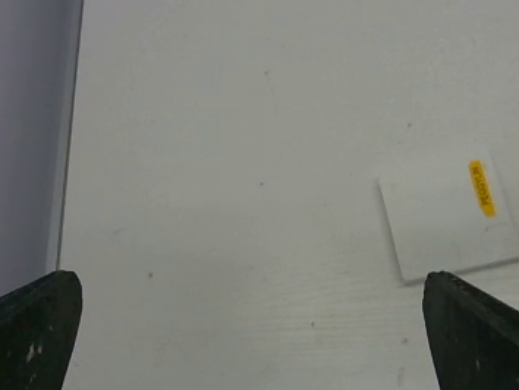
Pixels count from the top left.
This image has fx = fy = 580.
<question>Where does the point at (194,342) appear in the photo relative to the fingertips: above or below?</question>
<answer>below</answer>
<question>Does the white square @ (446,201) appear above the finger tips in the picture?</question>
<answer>yes</answer>
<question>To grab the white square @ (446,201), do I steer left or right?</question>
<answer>right</answer>
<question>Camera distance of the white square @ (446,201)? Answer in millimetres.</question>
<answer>371 mm</answer>
